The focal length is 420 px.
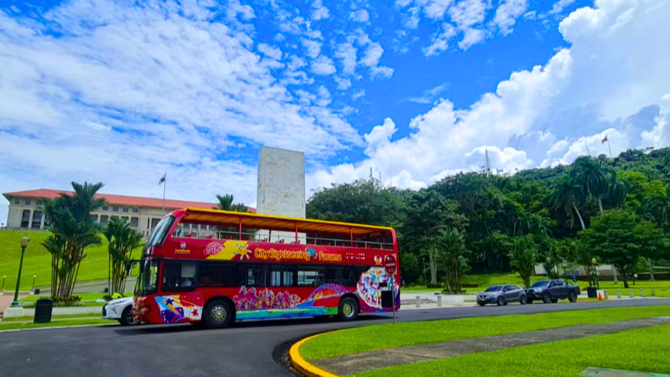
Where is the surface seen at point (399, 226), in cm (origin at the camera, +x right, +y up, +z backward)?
(921, -542, -6019)

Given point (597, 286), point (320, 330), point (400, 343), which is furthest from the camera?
point (597, 286)

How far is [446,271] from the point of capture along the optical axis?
125ft

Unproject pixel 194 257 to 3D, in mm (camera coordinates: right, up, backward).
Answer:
(-4974, -2443, -14867)

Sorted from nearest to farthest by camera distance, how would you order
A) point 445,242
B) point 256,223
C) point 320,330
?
point 320,330 → point 256,223 → point 445,242

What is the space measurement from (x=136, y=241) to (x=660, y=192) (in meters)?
76.6

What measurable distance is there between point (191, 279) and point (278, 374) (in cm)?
840

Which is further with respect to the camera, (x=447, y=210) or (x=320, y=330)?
(x=447, y=210)

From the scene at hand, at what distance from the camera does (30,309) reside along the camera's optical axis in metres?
24.8

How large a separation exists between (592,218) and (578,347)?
201 ft

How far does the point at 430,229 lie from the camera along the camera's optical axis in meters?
56.8

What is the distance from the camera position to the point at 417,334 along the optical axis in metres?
11.3

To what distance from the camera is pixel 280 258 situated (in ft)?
55.0

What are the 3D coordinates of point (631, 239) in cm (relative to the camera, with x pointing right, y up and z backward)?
(3409, -590, -4841)

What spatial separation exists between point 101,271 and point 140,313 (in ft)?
190

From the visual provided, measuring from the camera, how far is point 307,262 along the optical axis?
56.8ft

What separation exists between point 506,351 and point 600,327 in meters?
6.00

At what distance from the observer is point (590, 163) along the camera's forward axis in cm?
7456

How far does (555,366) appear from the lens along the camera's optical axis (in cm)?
671

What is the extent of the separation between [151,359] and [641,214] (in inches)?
3314

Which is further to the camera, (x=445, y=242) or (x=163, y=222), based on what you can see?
(x=445, y=242)

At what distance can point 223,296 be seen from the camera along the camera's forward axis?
15430mm

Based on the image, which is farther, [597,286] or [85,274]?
[85,274]
